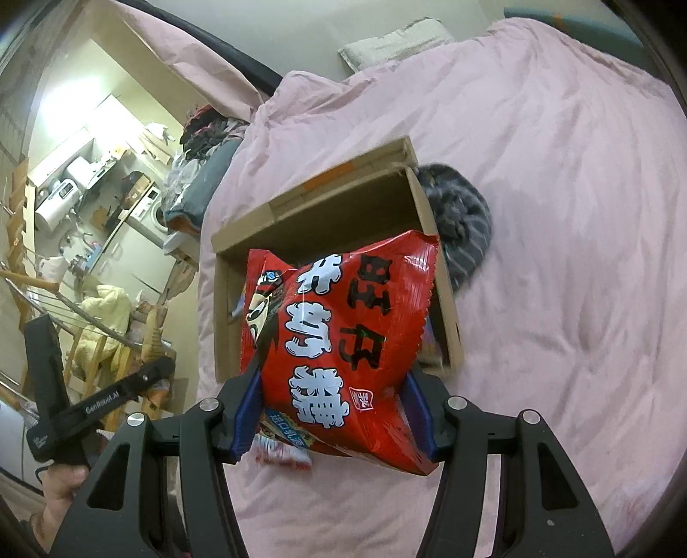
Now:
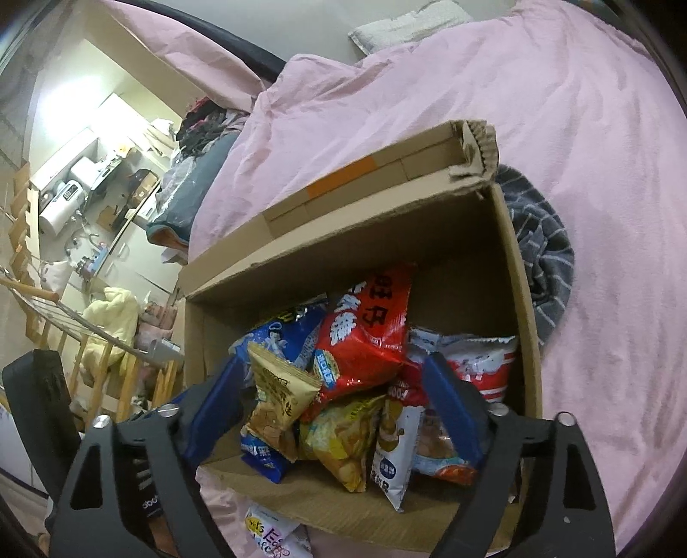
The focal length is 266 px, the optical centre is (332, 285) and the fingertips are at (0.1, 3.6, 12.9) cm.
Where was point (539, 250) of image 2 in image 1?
[460, 215]
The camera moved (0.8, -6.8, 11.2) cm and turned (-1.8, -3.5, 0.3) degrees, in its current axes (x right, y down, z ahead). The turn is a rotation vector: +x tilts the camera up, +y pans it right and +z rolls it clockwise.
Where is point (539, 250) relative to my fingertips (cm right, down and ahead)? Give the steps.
In image 1: (460, 215)
Lens distortion: too large to triangulate
Depth by eye ≈ 15.9 cm
Right of the camera ≈ 16.1 cm
Down from the camera ≈ -2.7 cm
Offset = (right, down, depth) - fingertips = (16.1, -2.7, 15.9) - (0.1, 3.6, 12.9) = (16.0, -6.3, 3.0) cm
Between the fingers? no
